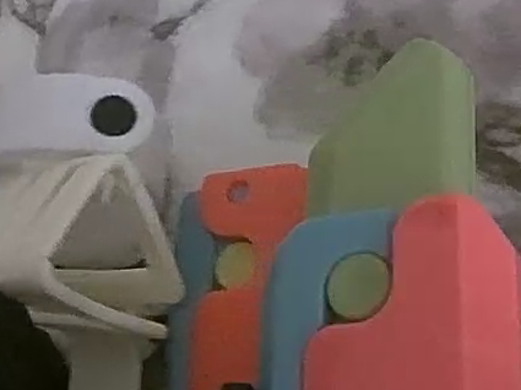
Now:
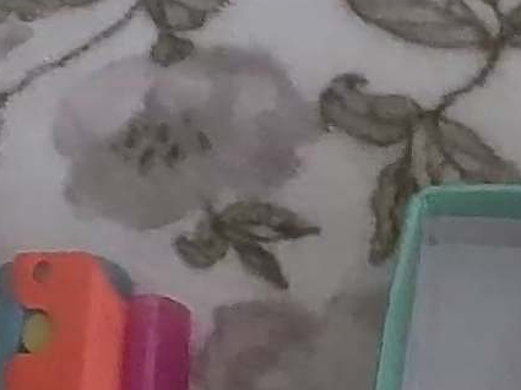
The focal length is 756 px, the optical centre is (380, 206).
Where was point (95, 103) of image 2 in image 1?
[285, 17]
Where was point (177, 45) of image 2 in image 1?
out of view
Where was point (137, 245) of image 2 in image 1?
hidden
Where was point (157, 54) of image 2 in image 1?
out of view
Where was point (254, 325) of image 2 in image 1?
hidden
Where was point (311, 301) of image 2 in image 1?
out of view
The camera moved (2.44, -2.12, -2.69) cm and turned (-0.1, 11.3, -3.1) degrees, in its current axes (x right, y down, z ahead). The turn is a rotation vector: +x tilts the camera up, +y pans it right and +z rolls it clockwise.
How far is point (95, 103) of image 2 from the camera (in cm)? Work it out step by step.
Match in image 1: (285, 17)
Lens distortion: too large to triangulate
Depth ≈ 20.5 cm
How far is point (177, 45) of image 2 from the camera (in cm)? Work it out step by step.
Match in image 1: out of view, so can't triangulate
Depth ≈ 20.8 cm
